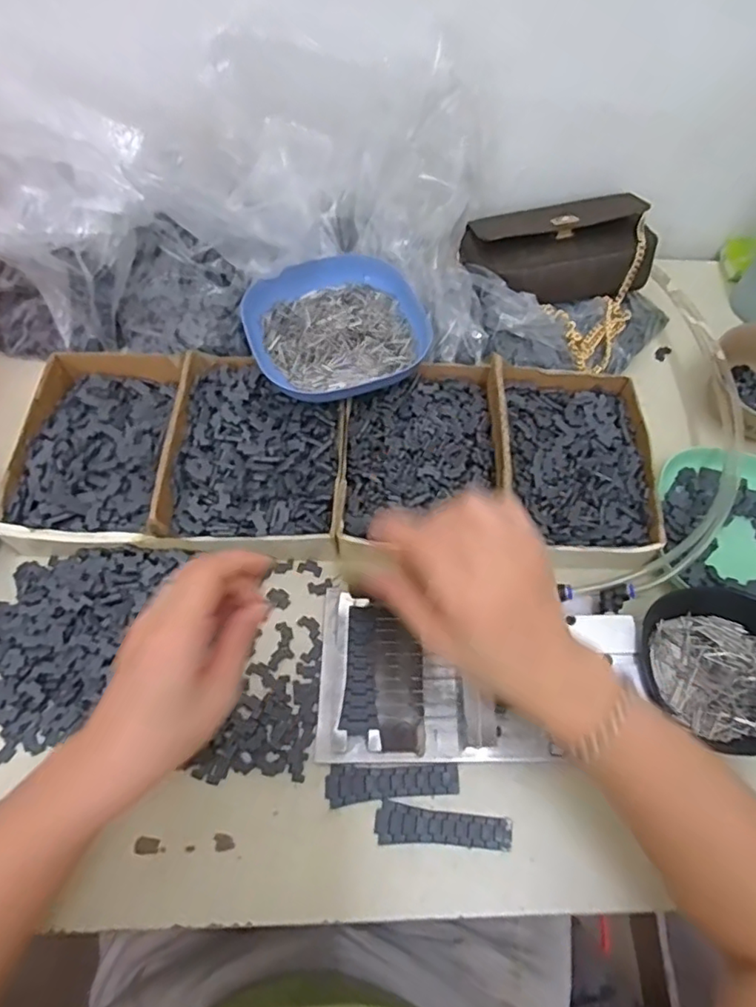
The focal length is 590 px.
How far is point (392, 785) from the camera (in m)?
0.383
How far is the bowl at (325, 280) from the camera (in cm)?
49.9
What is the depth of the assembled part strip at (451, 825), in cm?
37.4
